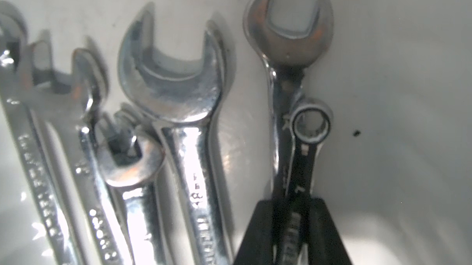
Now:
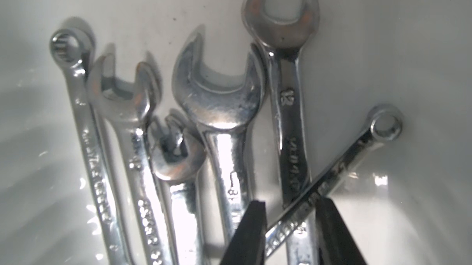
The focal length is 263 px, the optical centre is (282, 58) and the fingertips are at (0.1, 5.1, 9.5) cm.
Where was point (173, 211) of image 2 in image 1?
[129, 221]
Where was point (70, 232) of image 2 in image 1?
[14, 252]
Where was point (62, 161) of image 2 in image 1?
out of view
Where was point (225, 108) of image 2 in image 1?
[182, 99]
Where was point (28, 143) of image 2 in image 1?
out of view
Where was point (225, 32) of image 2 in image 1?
[178, 9]
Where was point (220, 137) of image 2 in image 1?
[179, 132]
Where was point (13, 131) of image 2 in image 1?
out of view
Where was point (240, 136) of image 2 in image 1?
[203, 130]
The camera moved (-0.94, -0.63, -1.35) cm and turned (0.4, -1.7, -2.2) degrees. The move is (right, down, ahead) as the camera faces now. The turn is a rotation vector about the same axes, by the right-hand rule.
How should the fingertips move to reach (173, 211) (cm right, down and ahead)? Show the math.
In image 1: (129, 221)
Lens distortion: small
With the camera's turn undone = (129, 221) rotated by (-0.4, 1.7, 2.2) degrees = (133, 215)
Shift in x = 133 - 173 = -40 px
Pixels from centre = 133 - 282 = -149 px
Depth = (focal length × move right - pixels from centre × move ahead) / shift = (263 × (-0.94) - (-149) × (-1.35)) / (-40) = (-247.22 - 201.15) / (-40) = -448.37 / (-40) = 11.2 cm
Right of the camera ≈ -4.7 cm
Down from the camera ≈ 6.1 cm
Offset = (right, down, depth) - fingertips = (-4.7, 6.1, 11.2) - (0.1, 5.1, 9.5) = (-4.8, 1.0, 1.7) cm
Between the fingers? maybe
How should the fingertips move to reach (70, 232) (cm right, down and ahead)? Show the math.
In image 1: (14, 252)
Lens distortion: small
With the camera's turn undone = (14, 252) rotated by (-0.4, 1.7, 2.2) degrees = (21, 239)
Shift in x = 21 - 70 = -49 px
Pixels from centre = 21 - 282 = -261 px
Depth = (focal length × move right - pixels from centre × move ahead) / shift = (263 × (-0.94) - (-261) × (-1.35)) / (-49) = (-247.22 - 352.35) / (-49) = -599.57 / (-49) = 12.2 cm
Right of the camera ≈ -9.9 cm
Down from the camera ≈ 7.6 cm
Offset = (right, down, depth) - fingertips = (-9.9, 7.6, 12.2) - (0.1, 5.1, 9.5) = (-10.0, 2.5, 2.7) cm
Between the fingers? no
